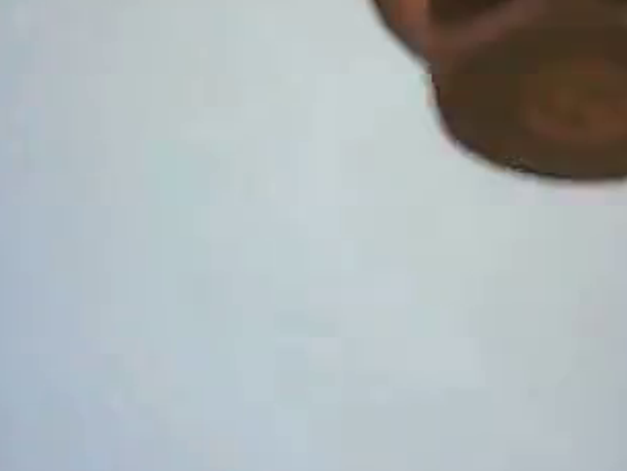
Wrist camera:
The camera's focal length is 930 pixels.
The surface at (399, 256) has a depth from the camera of 24.3 cm.
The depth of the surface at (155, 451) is 26.7 cm.
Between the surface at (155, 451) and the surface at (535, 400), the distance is 10.6 cm.
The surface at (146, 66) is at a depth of 22.1 cm.
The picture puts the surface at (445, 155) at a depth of 23.1 cm.
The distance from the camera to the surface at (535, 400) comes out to 26.3 cm.
